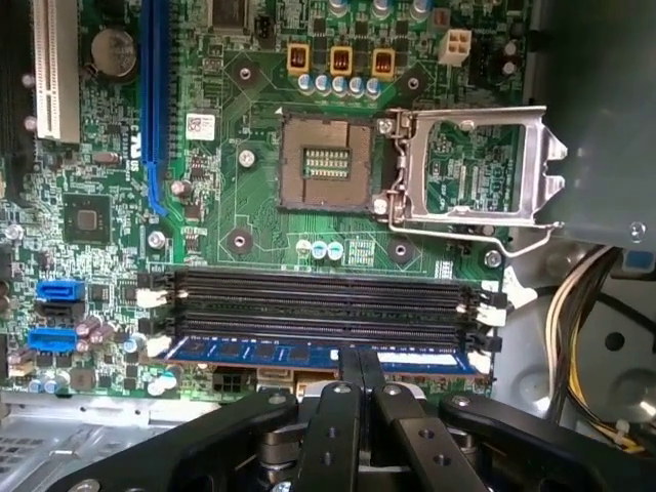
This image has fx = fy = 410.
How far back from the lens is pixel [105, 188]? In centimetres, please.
18.6 centimetres.

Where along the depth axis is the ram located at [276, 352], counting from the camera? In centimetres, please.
That's 18.1 centimetres.

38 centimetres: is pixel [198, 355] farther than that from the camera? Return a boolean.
false

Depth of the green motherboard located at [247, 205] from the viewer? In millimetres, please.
It's about 187 millimetres away.

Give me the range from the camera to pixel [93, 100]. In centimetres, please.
Pixel [93, 100] sits about 18.2 centimetres away.

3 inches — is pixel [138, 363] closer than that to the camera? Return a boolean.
false

